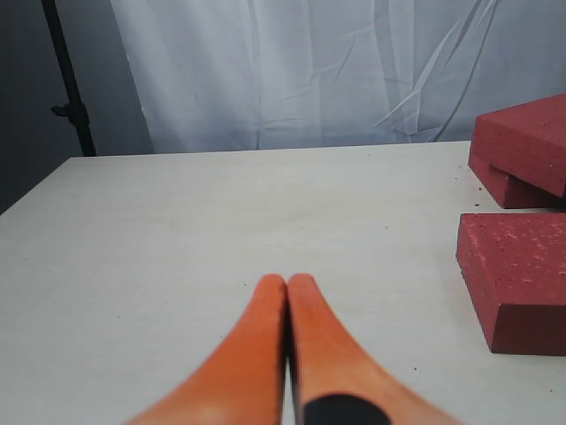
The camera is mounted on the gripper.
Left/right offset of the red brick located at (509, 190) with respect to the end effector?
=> right: 25.1cm
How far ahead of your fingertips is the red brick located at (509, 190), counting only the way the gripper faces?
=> 35.6cm
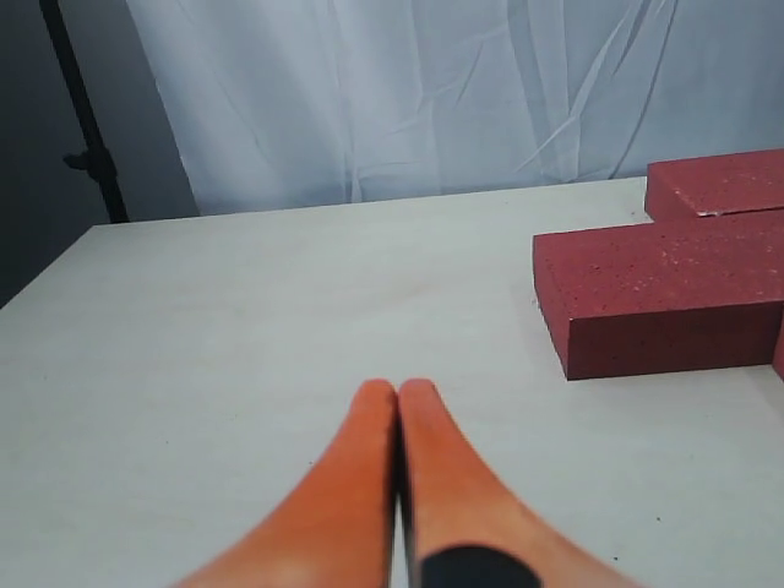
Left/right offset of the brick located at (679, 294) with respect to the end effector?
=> right: 18.4cm
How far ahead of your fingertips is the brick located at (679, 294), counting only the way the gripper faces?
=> 25.8cm
